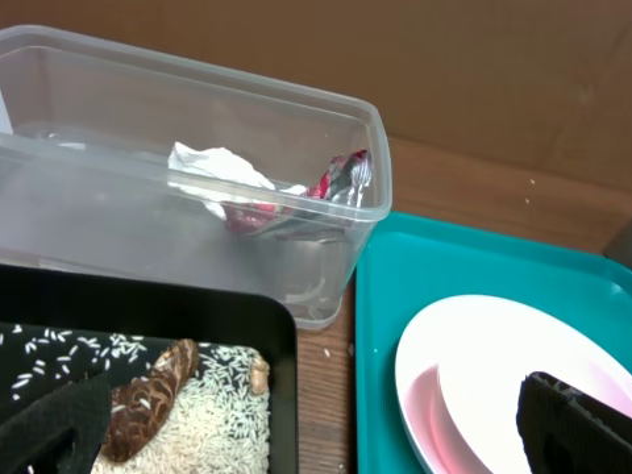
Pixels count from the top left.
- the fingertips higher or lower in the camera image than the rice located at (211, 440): higher
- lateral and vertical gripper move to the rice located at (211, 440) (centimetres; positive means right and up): -5.5, -12.3
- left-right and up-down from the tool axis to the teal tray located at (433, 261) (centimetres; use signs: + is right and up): 10.9, -12.1
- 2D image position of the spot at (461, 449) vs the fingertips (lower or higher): lower
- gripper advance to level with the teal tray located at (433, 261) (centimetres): 27.5
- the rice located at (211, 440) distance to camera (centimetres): 22.5
